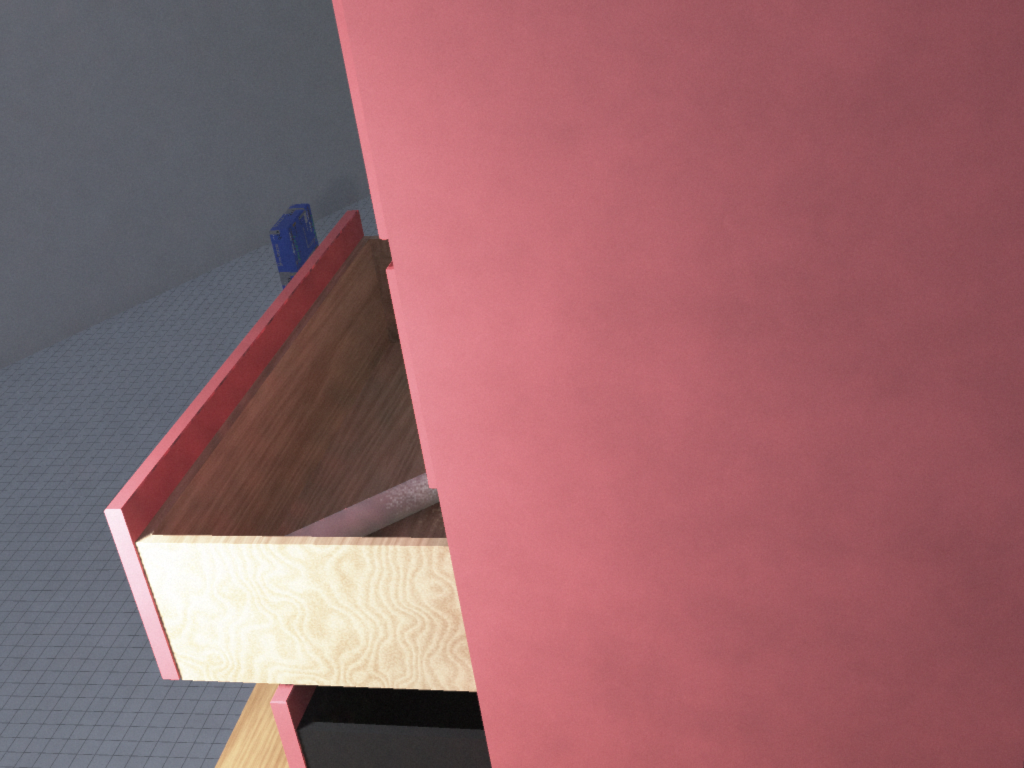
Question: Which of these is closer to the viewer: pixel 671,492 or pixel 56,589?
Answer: pixel 671,492

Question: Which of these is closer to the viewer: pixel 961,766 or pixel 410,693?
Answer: pixel 961,766

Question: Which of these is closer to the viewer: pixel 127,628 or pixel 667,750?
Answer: pixel 667,750

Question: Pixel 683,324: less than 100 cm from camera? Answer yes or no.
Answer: yes

